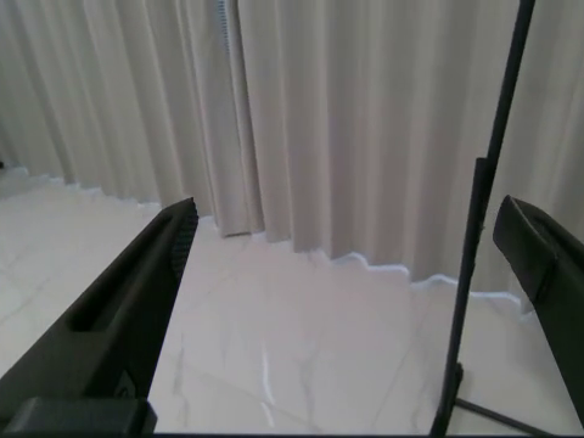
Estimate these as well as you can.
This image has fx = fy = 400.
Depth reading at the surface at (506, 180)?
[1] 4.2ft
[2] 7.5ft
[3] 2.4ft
[1] 4.2ft
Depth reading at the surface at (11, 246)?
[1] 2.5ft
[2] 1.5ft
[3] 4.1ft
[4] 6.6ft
[4] 6.6ft
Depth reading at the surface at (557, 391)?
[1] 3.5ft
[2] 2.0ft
[1] 3.5ft
